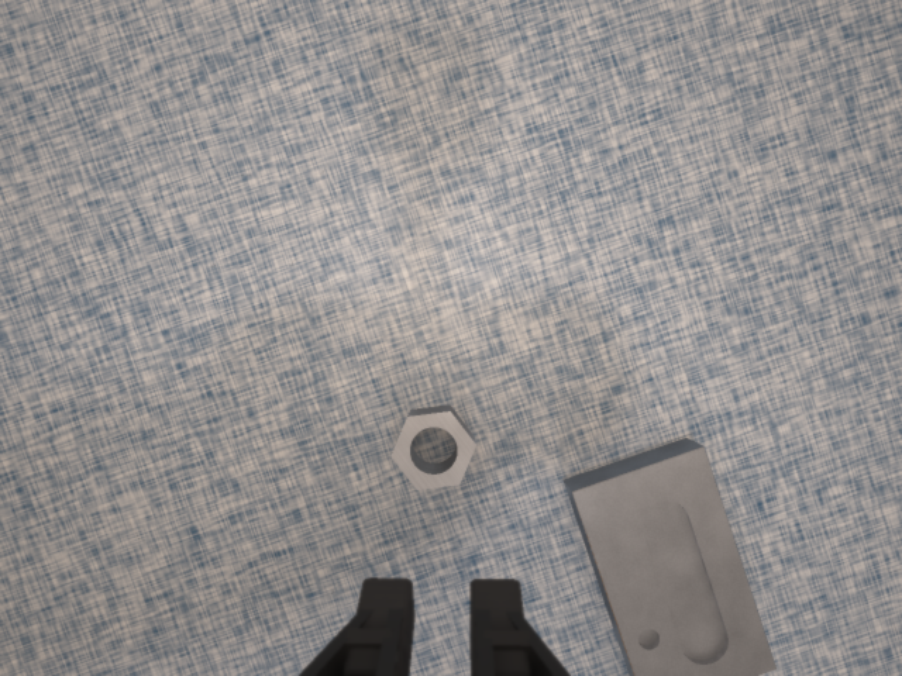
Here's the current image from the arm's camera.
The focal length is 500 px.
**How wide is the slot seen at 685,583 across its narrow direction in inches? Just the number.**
1

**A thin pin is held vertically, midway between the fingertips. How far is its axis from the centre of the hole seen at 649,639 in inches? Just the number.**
6

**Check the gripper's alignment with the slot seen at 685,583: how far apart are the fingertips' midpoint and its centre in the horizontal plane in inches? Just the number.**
6

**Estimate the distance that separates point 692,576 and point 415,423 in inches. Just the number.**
7

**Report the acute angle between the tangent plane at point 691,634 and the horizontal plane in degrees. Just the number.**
0

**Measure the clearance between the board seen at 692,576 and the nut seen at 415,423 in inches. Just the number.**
2

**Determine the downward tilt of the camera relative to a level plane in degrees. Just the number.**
88

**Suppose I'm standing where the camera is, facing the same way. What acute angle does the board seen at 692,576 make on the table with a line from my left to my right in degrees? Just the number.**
71

